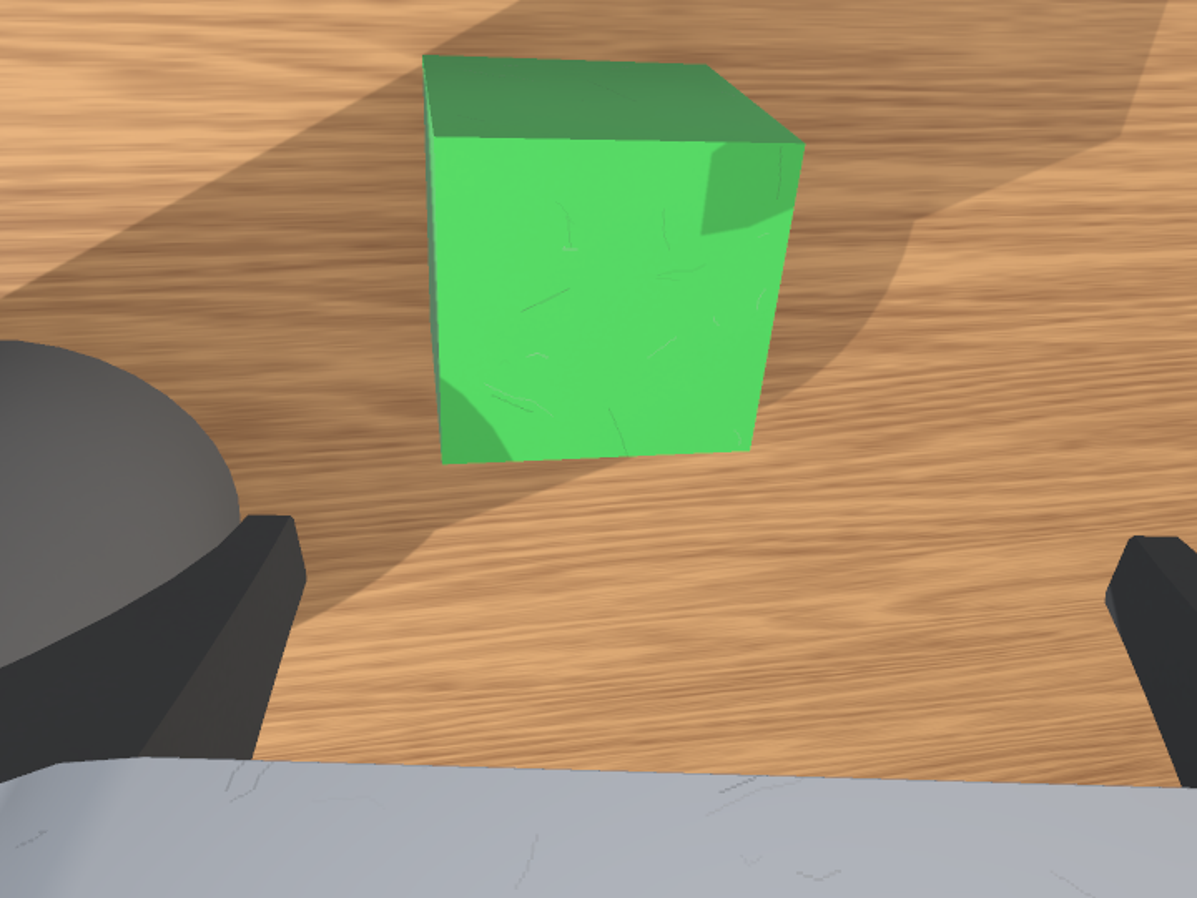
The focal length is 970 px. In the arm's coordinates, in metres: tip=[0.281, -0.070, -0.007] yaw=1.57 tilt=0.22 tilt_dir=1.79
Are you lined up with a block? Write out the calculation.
Block: at (600, 256)
Where the gripper would land: (626, 371)
Offset right in the picture ≈ -0.004 m
Offset up in the picture ≈ 0.019 m
Picture right, in the arm's axes = (cos(yaw), sin(yaw)) = (cos(1.57), sin(1.57)) = (0.001, 1.000)
Picture up, in the arm's axes = (-sin(yaw), cos(yaw)) = (-1.000, 0.001)
Move = offset right · picture right + offset up · picture up = -0.004 · (0.001, 1.000) + 0.019 · (-1.000, 0.001) = (-0.019, -0.004) m
Target = tip + move = (0.281, -0.070) + (-0.019, -0.004) = (0.262, -0.074) m
Distance to move = √((-0.019)² + (-0.004)²) = 0.019 m
Lined up (within 0.02 m)? 0.019 < 0.02, so yes
